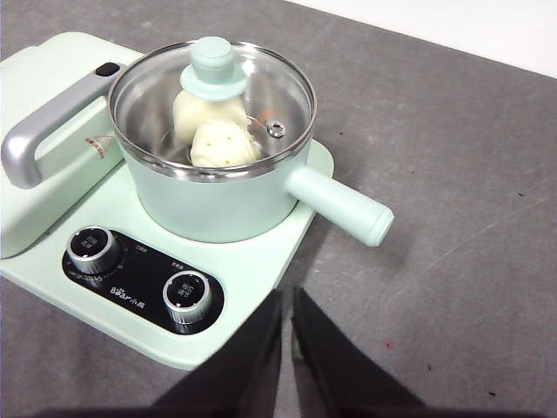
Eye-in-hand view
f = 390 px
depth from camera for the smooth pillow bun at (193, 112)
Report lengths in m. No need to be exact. Around 0.33m.
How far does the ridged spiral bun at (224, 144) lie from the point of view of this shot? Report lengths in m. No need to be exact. Estimated at 0.30m.
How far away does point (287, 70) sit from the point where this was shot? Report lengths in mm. 338mm.
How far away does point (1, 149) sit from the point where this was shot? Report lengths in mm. 296mm.
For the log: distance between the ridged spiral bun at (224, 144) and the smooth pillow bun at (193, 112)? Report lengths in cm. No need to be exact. Looks like 5cm.
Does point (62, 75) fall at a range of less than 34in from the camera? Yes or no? Yes.
